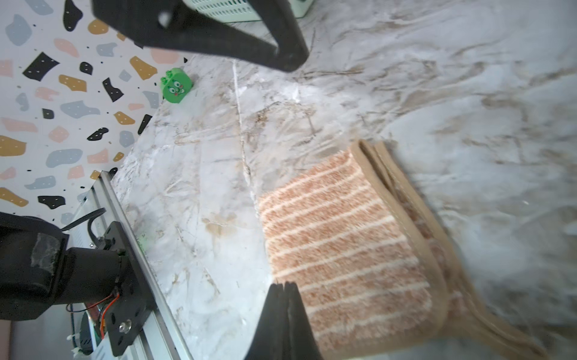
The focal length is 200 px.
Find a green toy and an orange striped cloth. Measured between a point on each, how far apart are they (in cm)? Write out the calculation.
Green toy: at (177, 83), depth ~ 39.8 cm
Orange striped cloth: at (357, 240), depth ~ 15.6 cm
Offset in the image plane ~ 34.6 cm
Depth offset = 39.8 - 15.6 = 24.2 cm
Straight-line distance = sqrt(offset in the image plane**2 + depth offset**2) = sqrt(34.6**2 + 24.2**2) = 42.2 cm
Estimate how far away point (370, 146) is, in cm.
18.2
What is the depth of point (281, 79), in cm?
28.5
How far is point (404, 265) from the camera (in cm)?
13.7
